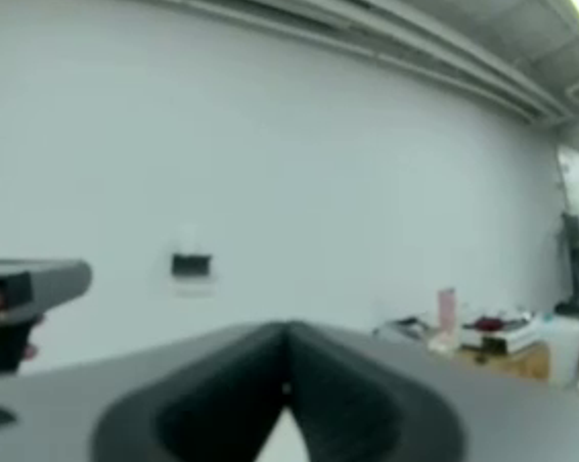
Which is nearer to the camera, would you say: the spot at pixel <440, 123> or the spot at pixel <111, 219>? spot at pixel <111, 219>
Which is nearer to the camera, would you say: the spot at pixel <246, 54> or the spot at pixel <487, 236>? spot at pixel <246, 54>
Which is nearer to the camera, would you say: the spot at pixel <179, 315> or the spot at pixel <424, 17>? spot at pixel <179, 315>
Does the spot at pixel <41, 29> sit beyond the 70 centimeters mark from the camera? Yes.
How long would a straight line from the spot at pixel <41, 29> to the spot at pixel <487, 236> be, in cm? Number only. 340
